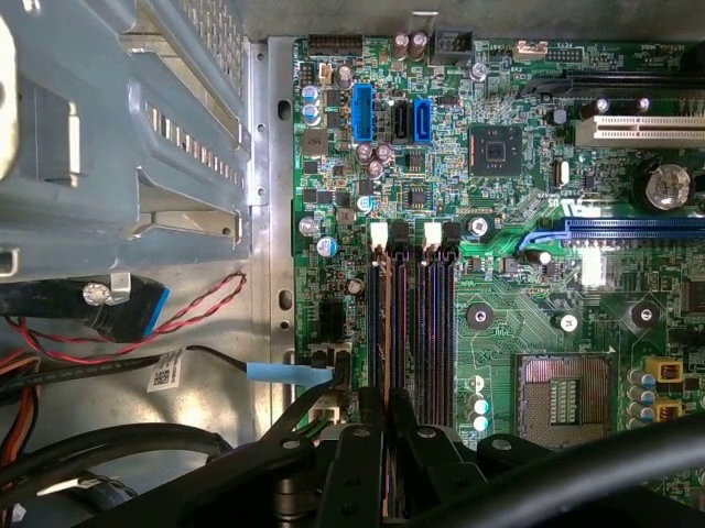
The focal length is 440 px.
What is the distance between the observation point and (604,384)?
193 millimetres

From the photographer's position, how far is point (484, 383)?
19.2 cm

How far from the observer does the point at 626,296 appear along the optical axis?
193 millimetres

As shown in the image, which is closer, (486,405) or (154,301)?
(154,301)

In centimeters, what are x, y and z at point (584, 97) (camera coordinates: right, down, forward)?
(10.0, -7.4, 18.6)

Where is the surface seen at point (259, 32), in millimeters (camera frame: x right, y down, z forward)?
(-40, -101, 185)

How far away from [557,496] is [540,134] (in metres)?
0.158

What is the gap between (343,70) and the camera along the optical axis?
0.565 feet

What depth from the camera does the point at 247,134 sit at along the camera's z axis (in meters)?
0.182

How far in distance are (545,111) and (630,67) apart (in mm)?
43

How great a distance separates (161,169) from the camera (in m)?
0.094

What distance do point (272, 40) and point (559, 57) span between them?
0.410ft

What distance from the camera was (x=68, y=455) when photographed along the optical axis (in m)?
0.140

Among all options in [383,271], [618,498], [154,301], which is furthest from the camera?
[383,271]

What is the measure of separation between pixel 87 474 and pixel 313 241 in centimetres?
11.5

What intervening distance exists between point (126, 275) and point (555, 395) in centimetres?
17.9

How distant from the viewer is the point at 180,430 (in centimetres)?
16.9

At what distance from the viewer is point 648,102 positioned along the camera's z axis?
0.177 meters

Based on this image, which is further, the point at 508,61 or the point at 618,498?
the point at 508,61

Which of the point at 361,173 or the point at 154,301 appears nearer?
the point at 154,301

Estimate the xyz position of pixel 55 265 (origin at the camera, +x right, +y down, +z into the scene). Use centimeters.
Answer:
(-4.3, 0.0, 6.2)

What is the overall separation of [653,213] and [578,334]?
0.063m

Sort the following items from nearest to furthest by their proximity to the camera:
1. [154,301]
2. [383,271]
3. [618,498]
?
[618,498]
[154,301]
[383,271]
